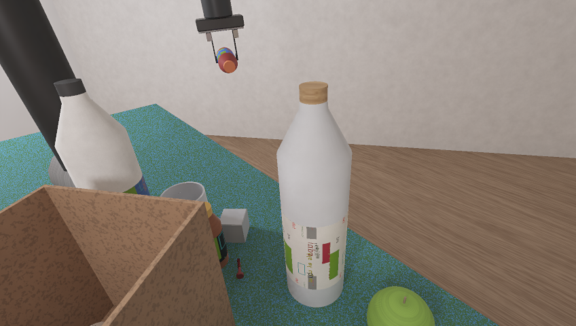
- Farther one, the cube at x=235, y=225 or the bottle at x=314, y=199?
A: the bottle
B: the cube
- B
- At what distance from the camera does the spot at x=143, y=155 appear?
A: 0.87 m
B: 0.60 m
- A
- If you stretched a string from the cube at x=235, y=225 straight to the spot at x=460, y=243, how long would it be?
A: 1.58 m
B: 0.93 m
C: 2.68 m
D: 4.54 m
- A
